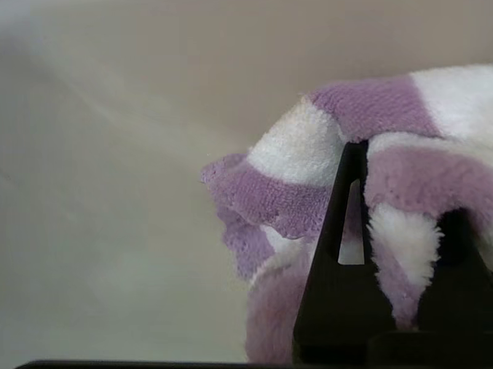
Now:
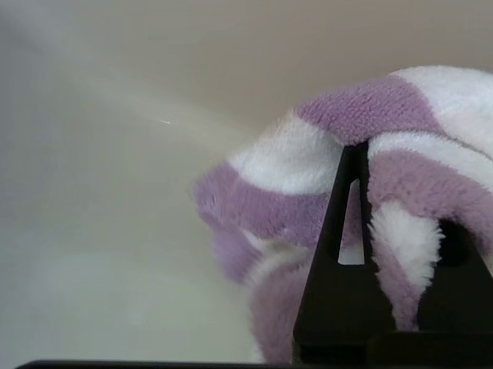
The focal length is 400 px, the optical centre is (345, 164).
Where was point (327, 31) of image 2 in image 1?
[426, 34]
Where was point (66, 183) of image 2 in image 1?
[107, 238]
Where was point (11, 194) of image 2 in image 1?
[41, 261]
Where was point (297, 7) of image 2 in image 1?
[386, 5]
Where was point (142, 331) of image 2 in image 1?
out of view
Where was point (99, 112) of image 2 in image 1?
[142, 147]
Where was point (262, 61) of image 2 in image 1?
[336, 76]
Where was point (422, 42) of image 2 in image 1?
out of view
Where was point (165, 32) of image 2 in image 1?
[216, 48]
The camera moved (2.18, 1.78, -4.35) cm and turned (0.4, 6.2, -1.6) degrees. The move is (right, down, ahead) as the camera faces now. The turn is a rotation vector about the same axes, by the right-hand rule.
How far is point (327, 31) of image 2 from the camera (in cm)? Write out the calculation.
Same point in image 1: (426, 34)
Lens distortion: small
Without the rotation = (426, 34) rotated by (-0.4, -6.2, 1.6) degrees = (385, 41)
Parallax in x = 385 - 327 = 58 px
Pixels from centre = 385 - 345 = 40 px
Depth = (focal length · move right - pixels from centre · move ahead) / parallax = (400 · 2.18 - 40 · (-4.35)) / 58 = (872 - (-174)) / 58 = 1046 / 58 = 18.0 cm
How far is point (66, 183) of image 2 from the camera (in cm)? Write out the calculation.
Same point in image 1: (107, 238)
Lens distortion: small
Without the rotation = (107, 238) rotated by (-0.4, -6.2, 1.6) degrees = (41, 239)
Parallax in y = 239 - 183 = 56 px
Pixels from centre = 239 - 164 = 75 px
Depth = (focal length · move down - pixels from centre · move ahead) / parallax = (400 · 1.78 - 75 · (-4.35)) / 56 = (712 - (-326.25)) / 56 = 1038.25 / 56 = 18.5 cm
